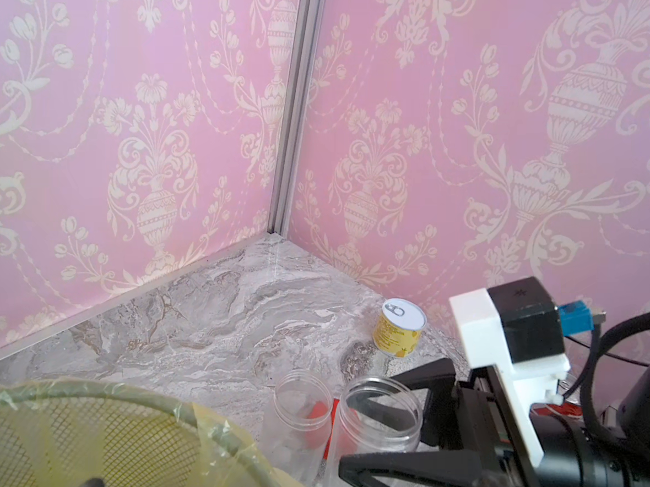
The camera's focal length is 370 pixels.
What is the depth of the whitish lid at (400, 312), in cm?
60.0
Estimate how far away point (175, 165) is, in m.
0.634
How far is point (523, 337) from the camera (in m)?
0.184
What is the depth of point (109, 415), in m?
0.190
